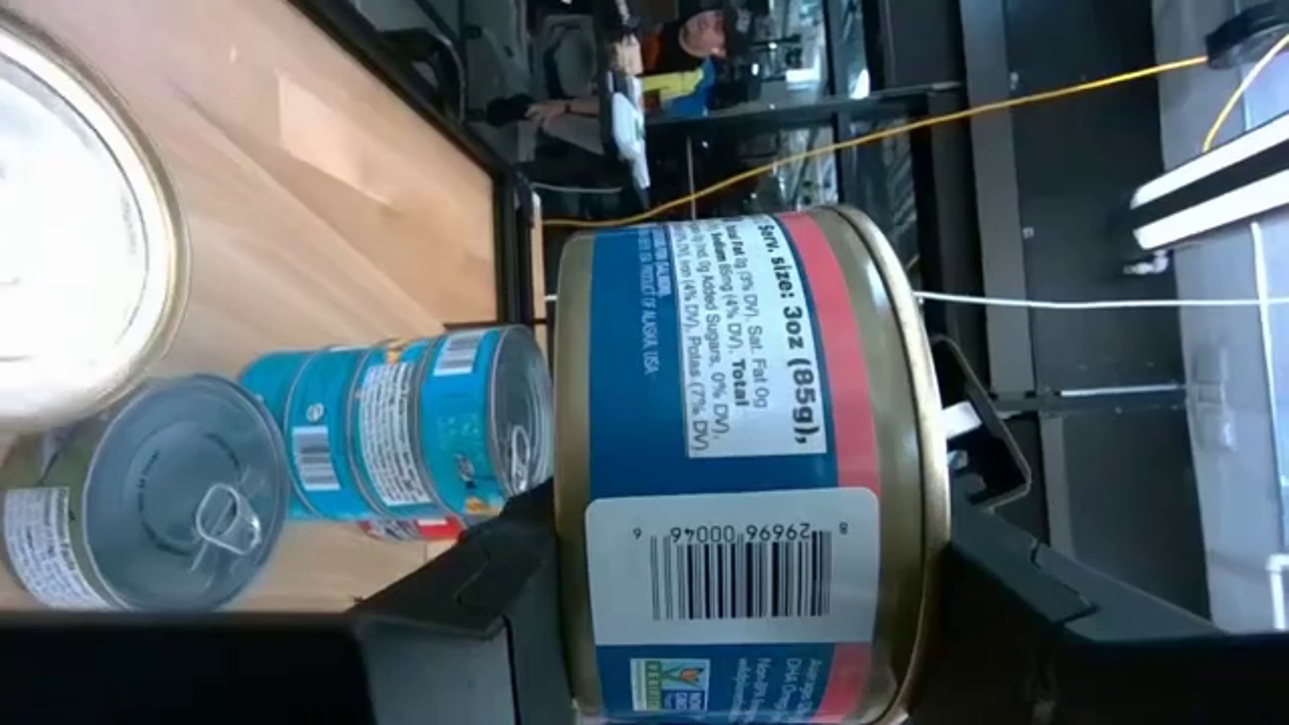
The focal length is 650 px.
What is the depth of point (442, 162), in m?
0.603
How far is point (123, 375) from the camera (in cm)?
15.2
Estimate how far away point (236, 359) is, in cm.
30.1
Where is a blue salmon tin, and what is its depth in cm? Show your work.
Location: (736, 468)
Edge pixels: (555, 473), (946, 462)
Apparent size = sqrt((946 - 555)^2 + (473 - 462)^2) = 391 px
Real size ≈ 4.2 cm
Distance from the camera = focal length * real size / apparent size = 650 * 4.2 / 391 = 7.0 cm
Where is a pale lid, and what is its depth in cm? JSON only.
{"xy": [73, 254], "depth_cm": 14.1}
